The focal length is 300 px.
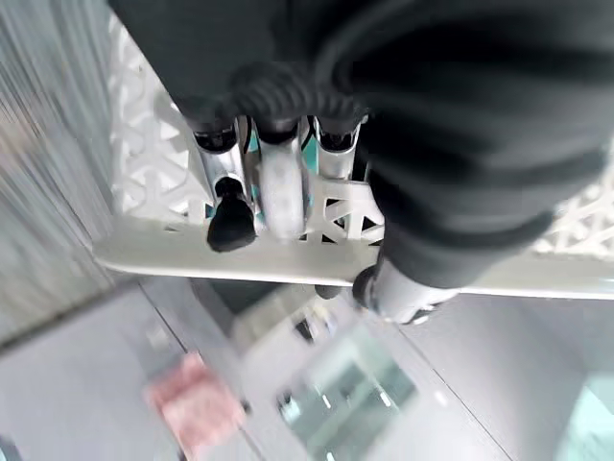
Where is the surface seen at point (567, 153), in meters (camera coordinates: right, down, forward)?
(0.039, -0.014, 0.046)

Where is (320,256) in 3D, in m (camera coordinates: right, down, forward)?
(0.004, 0.005, 0.162)

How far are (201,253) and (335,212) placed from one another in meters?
0.074

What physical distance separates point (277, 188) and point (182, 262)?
66 millimetres

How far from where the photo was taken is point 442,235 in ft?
0.217

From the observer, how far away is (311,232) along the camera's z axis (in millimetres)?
164

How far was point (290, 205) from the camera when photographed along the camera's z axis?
132mm

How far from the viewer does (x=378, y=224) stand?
0.546ft

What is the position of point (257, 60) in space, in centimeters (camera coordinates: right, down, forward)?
(-1.2, -4.1, 6.5)

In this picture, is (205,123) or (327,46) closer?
(327,46)

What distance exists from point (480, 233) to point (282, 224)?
93mm

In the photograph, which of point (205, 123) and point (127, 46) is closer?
point (205, 123)

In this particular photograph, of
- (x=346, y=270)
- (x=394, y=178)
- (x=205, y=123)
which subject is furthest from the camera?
(x=346, y=270)

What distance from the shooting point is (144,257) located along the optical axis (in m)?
0.152

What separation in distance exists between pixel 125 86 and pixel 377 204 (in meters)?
0.166

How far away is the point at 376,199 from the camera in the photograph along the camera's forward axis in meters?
0.071

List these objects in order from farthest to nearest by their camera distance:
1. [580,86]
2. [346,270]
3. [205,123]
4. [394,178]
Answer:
1. [346,270]
2. [205,123]
3. [394,178]
4. [580,86]

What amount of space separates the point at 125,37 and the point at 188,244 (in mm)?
119

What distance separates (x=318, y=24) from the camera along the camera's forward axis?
5.3cm

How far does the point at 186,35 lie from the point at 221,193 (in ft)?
0.229

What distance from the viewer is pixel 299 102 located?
7.8 centimetres

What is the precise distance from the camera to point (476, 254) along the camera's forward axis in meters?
0.067

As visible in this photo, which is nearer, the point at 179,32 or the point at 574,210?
the point at 179,32
